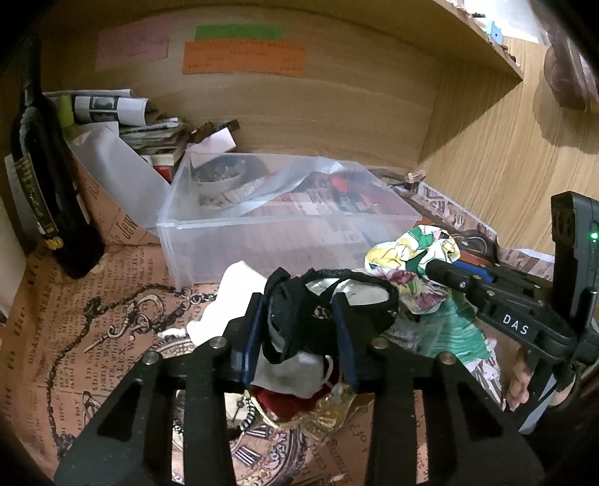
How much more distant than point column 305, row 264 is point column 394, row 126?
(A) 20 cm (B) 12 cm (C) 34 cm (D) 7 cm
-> A
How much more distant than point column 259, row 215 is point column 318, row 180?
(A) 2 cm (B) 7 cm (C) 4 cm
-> B
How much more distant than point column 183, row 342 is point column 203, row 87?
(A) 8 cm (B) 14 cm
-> B
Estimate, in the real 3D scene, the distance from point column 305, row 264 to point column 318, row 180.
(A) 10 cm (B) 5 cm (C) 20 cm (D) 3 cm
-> C
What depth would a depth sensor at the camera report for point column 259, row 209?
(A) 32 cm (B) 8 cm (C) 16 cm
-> A
